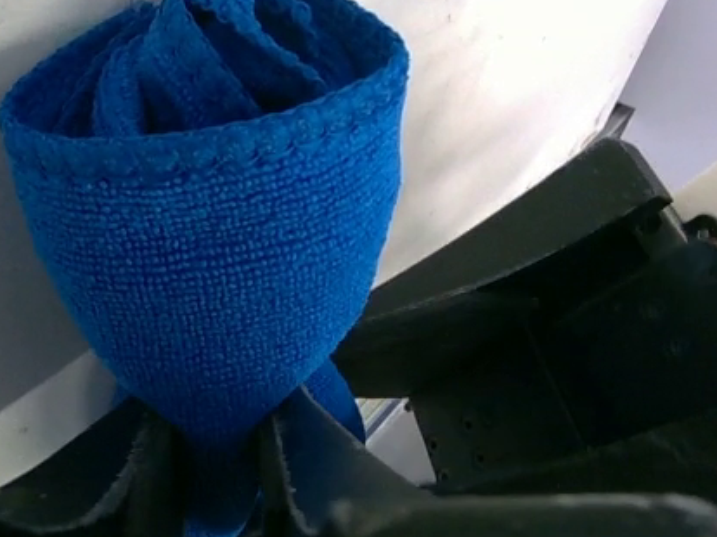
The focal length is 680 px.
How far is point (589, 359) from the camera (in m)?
0.169
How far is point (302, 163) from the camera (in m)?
0.083
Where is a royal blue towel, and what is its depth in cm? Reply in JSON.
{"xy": [206, 144], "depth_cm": 7.8}
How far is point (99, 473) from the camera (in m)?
0.079
